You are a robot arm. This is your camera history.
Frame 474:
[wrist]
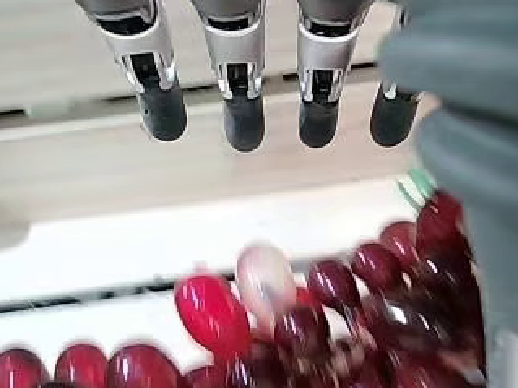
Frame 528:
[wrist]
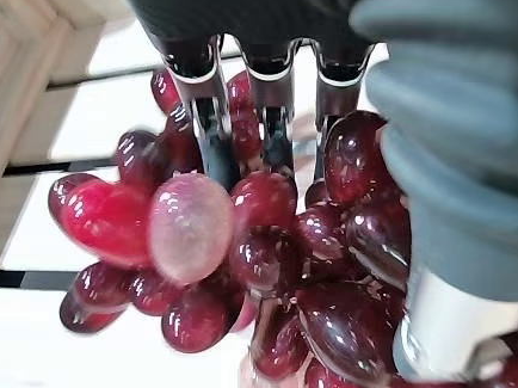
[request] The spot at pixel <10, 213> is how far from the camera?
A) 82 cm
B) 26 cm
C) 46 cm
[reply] B
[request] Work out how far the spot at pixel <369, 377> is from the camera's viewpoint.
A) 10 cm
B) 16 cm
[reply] A
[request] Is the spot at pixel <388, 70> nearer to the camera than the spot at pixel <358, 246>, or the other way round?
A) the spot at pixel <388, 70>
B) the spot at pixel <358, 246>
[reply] A
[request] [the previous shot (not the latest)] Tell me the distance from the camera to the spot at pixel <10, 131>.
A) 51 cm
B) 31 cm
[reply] B
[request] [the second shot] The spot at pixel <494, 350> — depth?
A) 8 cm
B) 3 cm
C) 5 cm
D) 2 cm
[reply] A
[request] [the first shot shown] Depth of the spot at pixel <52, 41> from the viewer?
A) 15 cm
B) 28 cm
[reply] B
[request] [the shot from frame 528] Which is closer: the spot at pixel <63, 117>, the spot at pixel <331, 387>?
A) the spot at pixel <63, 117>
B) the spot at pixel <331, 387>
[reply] B
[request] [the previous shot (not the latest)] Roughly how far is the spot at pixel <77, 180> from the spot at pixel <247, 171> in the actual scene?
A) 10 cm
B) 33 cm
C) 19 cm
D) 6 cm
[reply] A
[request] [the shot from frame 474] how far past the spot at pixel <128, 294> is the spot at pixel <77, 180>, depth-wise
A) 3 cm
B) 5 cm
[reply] B
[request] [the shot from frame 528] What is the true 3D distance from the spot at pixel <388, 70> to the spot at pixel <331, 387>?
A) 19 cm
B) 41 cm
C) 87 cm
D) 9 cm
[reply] D
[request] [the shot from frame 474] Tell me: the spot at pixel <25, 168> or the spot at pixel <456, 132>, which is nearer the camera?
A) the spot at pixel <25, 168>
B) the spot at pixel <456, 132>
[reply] B
